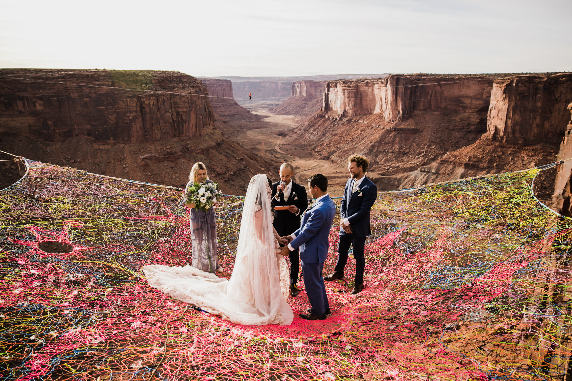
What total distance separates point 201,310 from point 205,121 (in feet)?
72.4

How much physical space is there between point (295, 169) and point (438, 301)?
27.1m

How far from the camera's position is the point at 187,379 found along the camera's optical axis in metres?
3.30

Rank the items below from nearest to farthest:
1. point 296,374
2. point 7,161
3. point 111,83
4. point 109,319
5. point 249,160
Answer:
point 296,374
point 109,319
point 7,161
point 111,83
point 249,160

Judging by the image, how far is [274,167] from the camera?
28.9 metres

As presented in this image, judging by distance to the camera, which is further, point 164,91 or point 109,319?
point 164,91

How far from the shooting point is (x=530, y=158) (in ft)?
69.1

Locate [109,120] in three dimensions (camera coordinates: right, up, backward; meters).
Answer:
(-10.46, 4.15, -19.25)

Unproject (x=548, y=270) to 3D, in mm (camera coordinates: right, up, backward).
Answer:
(3987, -1216, -4918)

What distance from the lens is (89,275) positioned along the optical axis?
5.45 meters

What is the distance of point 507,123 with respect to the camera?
73.0 ft

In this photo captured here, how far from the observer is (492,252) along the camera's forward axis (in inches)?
247

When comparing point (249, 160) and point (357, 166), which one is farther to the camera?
point (249, 160)

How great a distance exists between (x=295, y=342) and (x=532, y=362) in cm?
261

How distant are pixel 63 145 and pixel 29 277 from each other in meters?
16.3

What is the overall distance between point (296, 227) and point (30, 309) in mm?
3940

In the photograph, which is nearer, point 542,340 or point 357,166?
point 542,340

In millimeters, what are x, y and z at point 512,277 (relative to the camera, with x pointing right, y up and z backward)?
(3470, -1331, -4961)

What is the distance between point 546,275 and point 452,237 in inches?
96.3

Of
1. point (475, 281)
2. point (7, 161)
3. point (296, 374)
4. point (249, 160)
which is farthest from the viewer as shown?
point (249, 160)

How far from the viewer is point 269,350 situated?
3.78 metres

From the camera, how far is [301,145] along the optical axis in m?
43.4

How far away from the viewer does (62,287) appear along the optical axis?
16.1 feet
